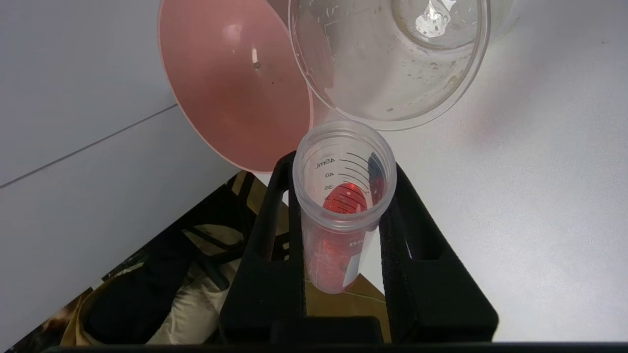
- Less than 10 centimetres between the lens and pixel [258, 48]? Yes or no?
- No.
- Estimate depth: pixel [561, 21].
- 16.9 centimetres.
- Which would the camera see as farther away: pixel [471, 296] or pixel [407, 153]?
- Pixel [407, 153].
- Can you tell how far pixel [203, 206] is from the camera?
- 101.8 centimetres.
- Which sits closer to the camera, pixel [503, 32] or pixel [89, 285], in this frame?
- Pixel [503, 32].
